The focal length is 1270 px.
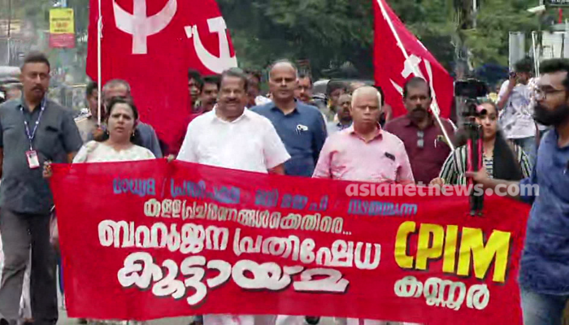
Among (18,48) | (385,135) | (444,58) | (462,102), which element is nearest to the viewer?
(462,102)

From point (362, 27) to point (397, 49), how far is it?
30324 mm

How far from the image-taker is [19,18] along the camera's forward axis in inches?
2356

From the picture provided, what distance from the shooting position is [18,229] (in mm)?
8781

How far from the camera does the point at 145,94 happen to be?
368 inches

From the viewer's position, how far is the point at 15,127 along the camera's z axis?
8.73 m

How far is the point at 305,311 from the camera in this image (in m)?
8.04

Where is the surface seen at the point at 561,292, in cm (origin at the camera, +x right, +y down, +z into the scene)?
(129, 60, 592)

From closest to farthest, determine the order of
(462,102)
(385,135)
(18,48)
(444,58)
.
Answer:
(462,102) < (385,135) < (444,58) < (18,48)

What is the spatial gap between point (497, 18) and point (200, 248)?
2997cm

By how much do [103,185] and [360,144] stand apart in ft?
5.51

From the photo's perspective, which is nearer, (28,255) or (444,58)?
(28,255)

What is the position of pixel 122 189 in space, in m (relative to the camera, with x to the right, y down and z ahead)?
(-1.03, 0.17, 8.05)

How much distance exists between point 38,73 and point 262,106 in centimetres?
177

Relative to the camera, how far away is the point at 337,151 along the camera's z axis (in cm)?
830

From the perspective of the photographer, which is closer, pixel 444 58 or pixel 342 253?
pixel 342 253

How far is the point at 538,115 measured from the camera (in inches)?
237

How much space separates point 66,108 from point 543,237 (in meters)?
4.13

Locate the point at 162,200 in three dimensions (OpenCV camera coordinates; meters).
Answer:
(-0.77, 0.24, 8.02)

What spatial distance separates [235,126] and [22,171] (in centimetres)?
160

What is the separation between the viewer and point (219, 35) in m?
10.9

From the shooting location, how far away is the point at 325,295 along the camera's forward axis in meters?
8.03
